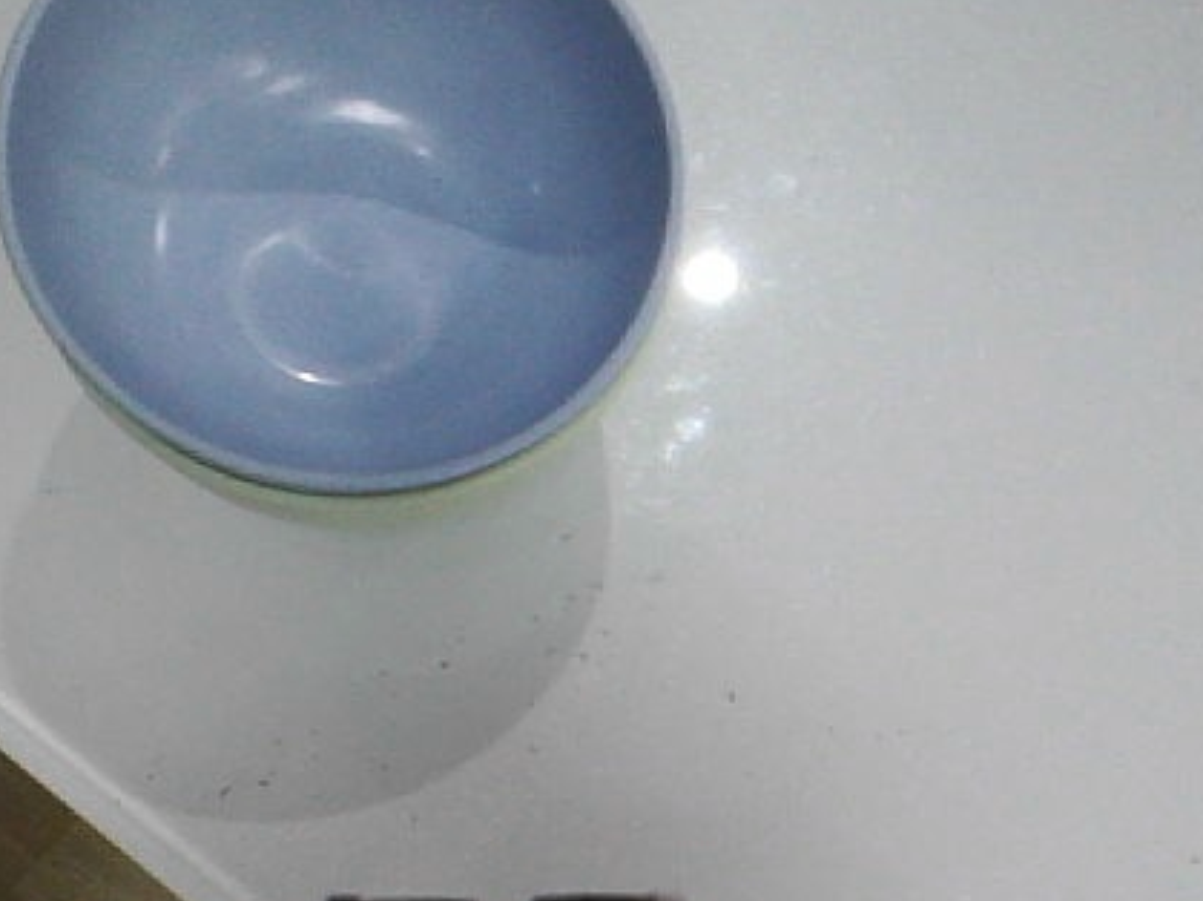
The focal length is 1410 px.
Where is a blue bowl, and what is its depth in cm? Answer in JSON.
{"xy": [337, 219], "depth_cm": 33.6}
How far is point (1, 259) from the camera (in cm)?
35.8
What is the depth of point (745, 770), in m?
0.316
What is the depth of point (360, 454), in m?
0.315
